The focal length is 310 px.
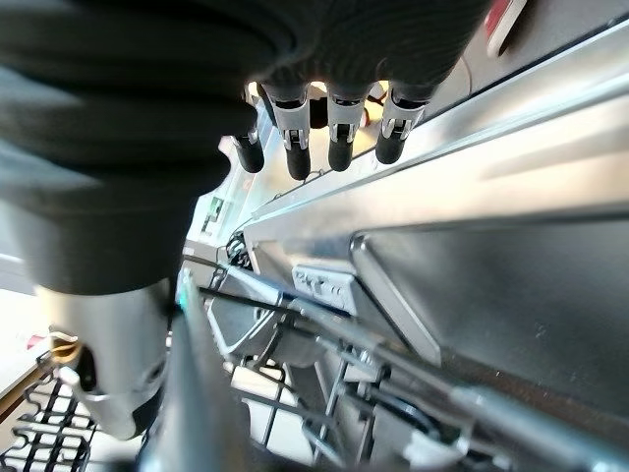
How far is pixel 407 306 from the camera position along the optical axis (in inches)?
8.14

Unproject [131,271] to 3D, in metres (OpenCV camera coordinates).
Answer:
(-0.041, 0.005, 0.076)

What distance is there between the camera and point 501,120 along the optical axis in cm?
16.6

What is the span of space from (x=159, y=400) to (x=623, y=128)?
0.188 meters

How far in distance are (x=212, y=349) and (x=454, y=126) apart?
0.182 meters

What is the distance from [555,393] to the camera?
0.477 ft

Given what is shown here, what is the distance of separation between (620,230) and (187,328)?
145mm

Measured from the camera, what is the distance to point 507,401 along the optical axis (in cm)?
12.7

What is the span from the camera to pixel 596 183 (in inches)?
3.82

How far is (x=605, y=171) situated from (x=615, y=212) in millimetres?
14

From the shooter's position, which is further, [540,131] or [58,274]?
[540,131]

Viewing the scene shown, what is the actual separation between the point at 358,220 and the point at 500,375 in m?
0.118

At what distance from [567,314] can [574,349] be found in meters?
0.017

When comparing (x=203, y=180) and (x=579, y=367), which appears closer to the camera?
(x=203, y=180)

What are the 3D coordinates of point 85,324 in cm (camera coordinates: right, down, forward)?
(-5.7, 1.9, 8.2)

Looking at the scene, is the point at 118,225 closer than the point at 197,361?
Yes

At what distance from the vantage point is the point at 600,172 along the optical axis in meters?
0.095

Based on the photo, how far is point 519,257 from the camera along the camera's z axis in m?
0.131

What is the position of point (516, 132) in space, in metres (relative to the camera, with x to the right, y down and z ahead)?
(0.078, -0.043, 0.112)

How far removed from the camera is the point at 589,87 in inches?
5.42

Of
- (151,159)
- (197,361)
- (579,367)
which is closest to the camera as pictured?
(151,159)

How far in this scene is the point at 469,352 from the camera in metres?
0.181

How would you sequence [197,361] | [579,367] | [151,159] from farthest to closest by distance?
[579,367] > [197,361] > [151,159]
